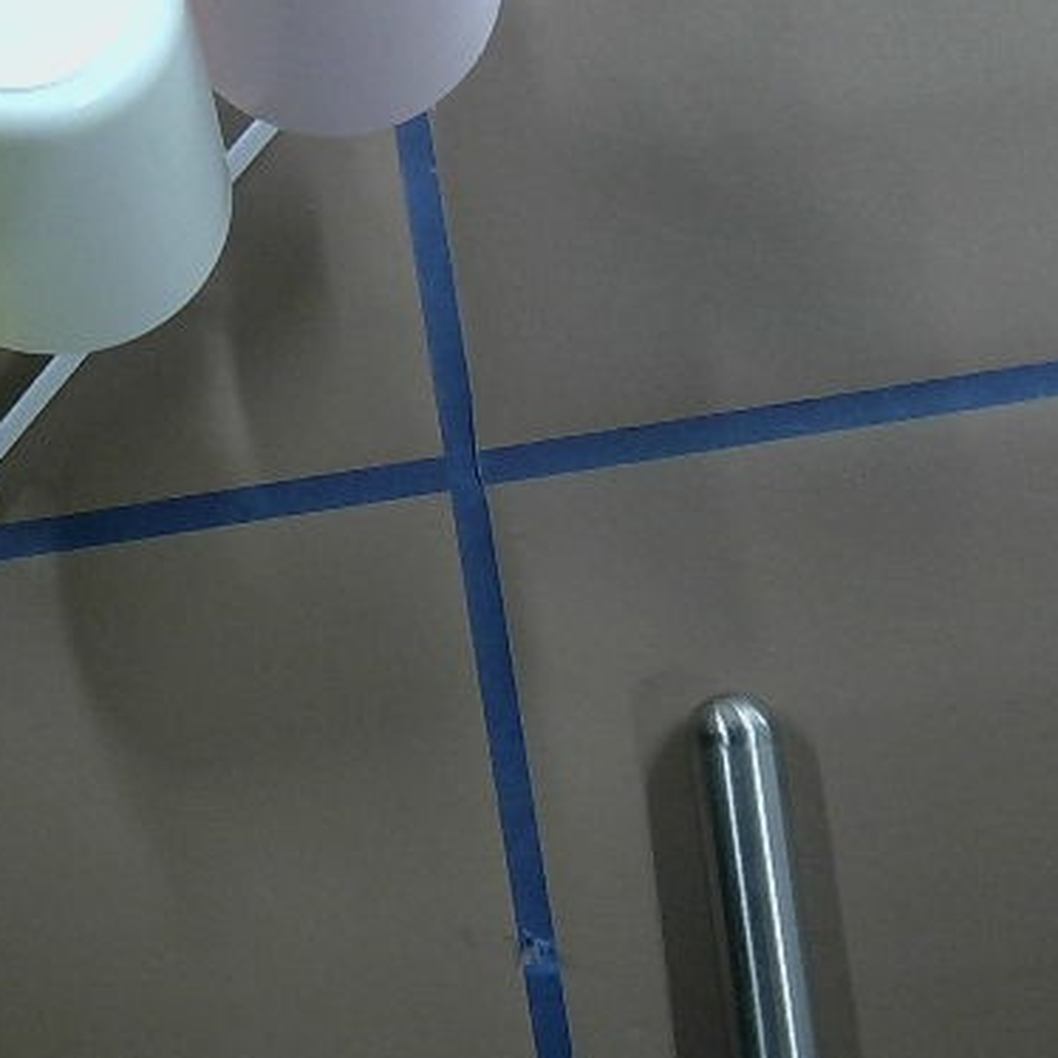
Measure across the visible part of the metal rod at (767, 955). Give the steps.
Physical size ≈ 1.8 cm
Edges: (734, 960), (801, 951)
Size in pixels = √((801 − 734)² + (960 − 951)²) = 68 px
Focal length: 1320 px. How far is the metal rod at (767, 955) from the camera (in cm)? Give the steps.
Depth = focal length × physical size / size in pixels = 1320 × 1.8 / 68 = 34.9 cm
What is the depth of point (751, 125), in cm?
36.1
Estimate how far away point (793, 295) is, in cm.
36.1
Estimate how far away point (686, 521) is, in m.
0.361
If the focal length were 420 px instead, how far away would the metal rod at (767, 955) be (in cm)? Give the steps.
Depth = focal length × physical size / size in pixels = 420 × 1.8 / 68 = 11.1 cm
